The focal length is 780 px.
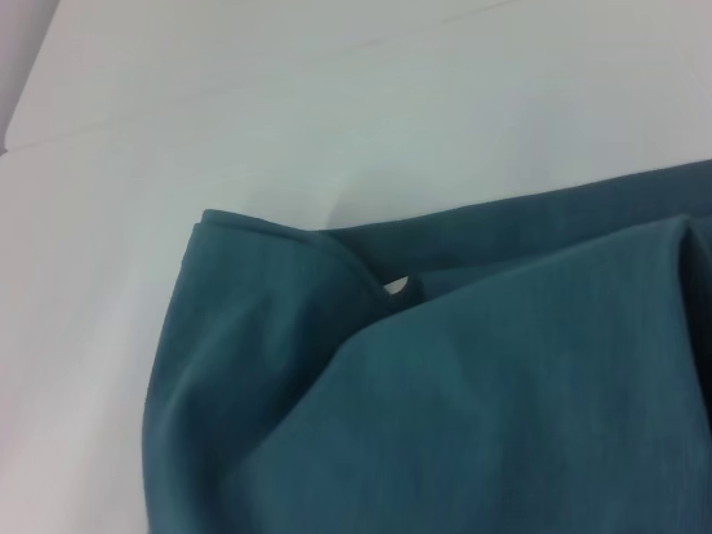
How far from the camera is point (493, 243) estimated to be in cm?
29.2

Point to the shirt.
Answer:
[443,418]

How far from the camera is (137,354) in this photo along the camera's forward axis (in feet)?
1.35

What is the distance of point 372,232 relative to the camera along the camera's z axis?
33.3 cm

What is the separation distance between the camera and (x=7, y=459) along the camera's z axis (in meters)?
0.45

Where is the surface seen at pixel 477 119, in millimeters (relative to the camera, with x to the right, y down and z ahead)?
(51, -61, 326)

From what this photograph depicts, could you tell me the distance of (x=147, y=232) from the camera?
456mm

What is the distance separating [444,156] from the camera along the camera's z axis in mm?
328

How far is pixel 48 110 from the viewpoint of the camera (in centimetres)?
63.4

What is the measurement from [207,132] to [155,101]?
8.0 cm

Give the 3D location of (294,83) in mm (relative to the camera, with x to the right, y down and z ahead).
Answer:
(-33, -100, 424)

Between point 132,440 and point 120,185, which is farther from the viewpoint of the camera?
point 120,185

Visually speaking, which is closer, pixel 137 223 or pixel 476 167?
pixel 476 167

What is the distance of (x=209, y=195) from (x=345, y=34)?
0.373ft

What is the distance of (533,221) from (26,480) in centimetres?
31.3

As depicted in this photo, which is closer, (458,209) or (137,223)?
(458,209)

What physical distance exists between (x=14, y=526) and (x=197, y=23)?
0.33 meters

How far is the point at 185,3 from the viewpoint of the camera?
554 millimetres
